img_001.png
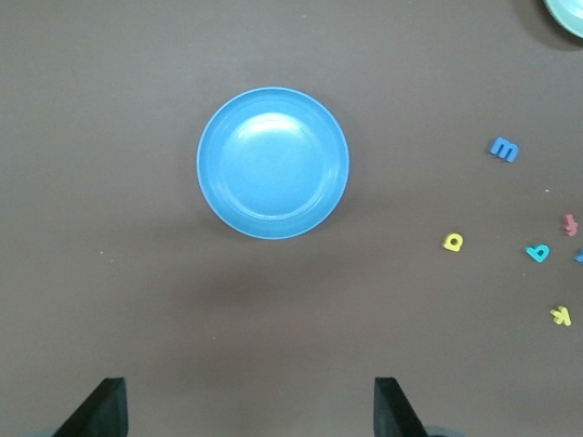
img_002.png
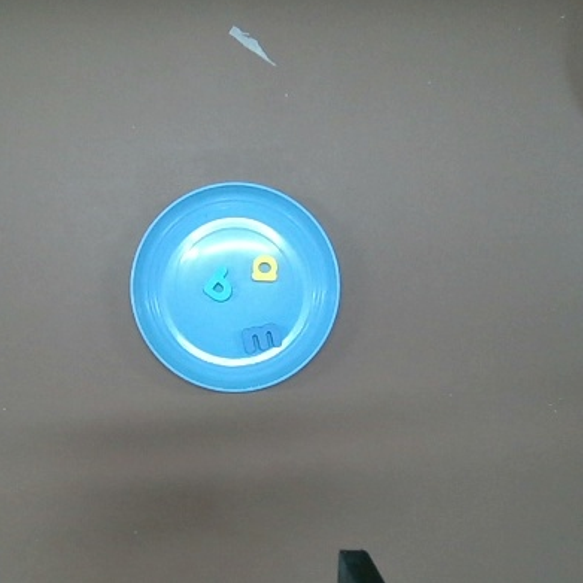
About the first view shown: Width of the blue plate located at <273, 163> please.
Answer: 20.1 centimeters
